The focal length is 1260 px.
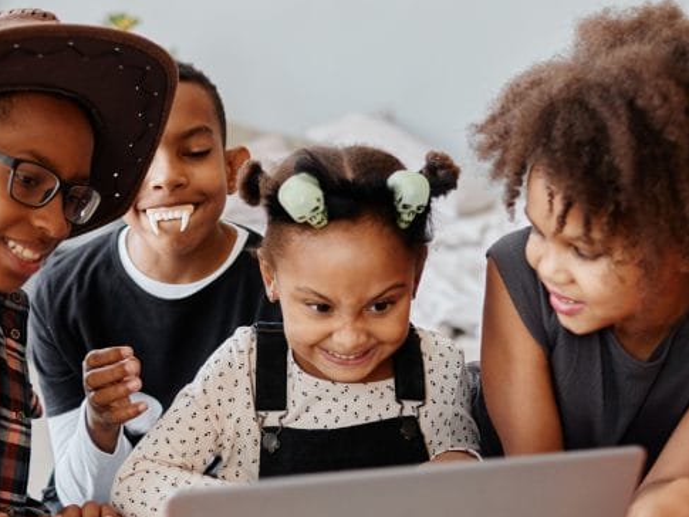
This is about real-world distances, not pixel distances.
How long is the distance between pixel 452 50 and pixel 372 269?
386 centimetres

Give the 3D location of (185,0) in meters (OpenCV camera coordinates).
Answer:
(-0.61, -0.99, 4.87)

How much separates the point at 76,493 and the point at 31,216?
583mm

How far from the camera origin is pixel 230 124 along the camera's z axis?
4876 millimetres

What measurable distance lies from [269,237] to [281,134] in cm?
353

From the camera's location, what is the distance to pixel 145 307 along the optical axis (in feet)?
5.97

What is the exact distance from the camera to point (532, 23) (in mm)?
5244

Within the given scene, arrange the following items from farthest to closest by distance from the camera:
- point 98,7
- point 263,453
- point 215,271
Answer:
point 98,7 → point 215,271 → point 263,453

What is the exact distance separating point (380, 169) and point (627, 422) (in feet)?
1.36

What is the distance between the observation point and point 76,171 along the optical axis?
136 cm

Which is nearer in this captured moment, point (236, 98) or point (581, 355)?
point (581, 355)

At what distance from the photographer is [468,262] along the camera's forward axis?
3.97m

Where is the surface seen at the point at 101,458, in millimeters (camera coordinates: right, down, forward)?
(-319, 262, 1623)

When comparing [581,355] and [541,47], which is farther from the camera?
[541,47]

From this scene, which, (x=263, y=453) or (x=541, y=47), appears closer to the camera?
(x=263, y=453)

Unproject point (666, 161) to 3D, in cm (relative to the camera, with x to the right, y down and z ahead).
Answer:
(30, -9, 121)

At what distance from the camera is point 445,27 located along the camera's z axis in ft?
17.0

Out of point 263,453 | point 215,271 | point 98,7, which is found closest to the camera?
point 263,453

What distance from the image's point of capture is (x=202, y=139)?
1.75 meters

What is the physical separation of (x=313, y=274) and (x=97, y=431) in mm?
391

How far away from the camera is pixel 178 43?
4.89 metres

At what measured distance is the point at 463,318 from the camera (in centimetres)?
349

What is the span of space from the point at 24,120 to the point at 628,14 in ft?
2.10
